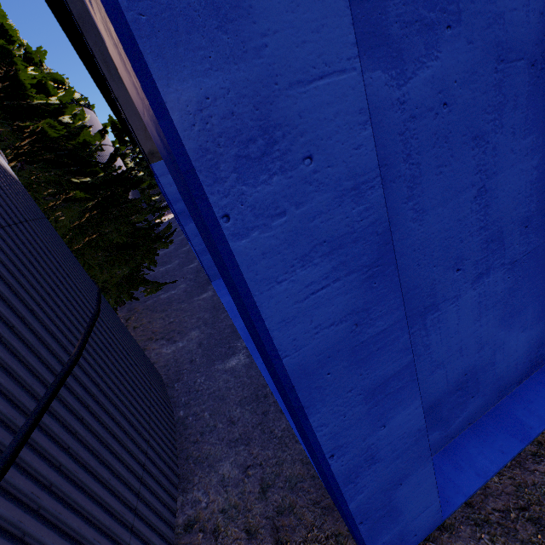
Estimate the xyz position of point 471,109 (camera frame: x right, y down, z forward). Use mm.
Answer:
(1622, -1330, 2223)

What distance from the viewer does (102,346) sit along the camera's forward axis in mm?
4379

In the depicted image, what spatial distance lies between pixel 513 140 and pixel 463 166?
640mm

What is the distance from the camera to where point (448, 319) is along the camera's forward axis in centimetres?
289

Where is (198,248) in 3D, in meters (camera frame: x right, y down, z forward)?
(-3.00, -0.99, 11.11)

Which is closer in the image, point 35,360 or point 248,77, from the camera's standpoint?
point 248,77

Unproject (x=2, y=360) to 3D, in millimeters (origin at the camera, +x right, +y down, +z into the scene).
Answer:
(-2579, 843, 2607)

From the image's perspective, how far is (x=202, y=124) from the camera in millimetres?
1092

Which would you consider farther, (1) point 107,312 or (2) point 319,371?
(1) point 107,312

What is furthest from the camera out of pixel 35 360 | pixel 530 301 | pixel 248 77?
pixel 530 301

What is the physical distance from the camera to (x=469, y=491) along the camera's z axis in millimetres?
3178

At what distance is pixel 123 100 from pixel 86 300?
7607 mm

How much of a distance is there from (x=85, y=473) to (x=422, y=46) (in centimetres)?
495

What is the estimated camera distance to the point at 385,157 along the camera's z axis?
2.04 meters

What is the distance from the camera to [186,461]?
15.9ft

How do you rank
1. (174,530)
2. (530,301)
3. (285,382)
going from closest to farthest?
(285,382) < (530,301) < (174,530)

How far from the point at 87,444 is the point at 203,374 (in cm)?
367

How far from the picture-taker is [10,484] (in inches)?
88.0

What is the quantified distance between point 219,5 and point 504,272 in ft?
11.8

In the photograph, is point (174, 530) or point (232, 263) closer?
point (232, 263)

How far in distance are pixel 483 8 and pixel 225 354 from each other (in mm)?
7108

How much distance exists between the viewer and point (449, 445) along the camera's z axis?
3.64 meters

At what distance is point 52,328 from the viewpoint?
3369 mm
